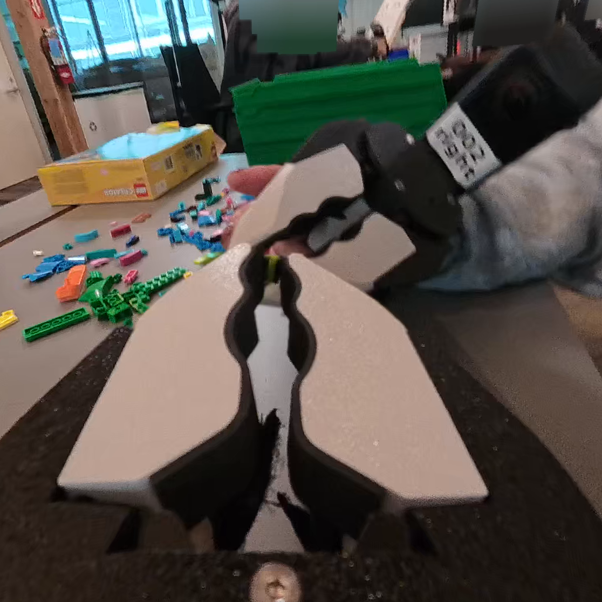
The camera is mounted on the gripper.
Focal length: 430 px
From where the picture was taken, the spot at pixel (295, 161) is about 7.6 inches away.
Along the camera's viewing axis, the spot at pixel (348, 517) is 2.8 inches out.
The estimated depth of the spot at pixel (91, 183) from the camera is 24.5 inches.
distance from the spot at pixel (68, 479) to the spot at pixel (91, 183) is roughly 25.9 inches
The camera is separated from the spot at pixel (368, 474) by 2.7 inches.
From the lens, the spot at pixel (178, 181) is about 26.9 inches away.
